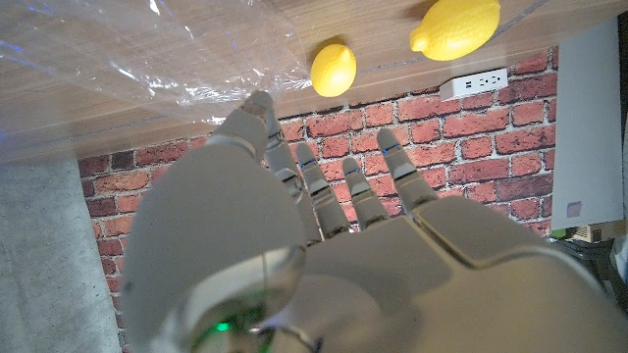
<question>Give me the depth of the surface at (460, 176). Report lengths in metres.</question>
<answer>0.690</answer>
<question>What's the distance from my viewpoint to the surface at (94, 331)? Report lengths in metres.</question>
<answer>0.826</answer>
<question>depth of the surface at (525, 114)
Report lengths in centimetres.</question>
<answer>65.7</answer>
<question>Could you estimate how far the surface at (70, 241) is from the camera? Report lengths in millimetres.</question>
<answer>788</answer>
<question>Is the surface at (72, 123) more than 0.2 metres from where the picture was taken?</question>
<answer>yes</answer>
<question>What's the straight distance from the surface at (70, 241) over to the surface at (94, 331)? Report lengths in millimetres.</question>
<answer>330</answer>
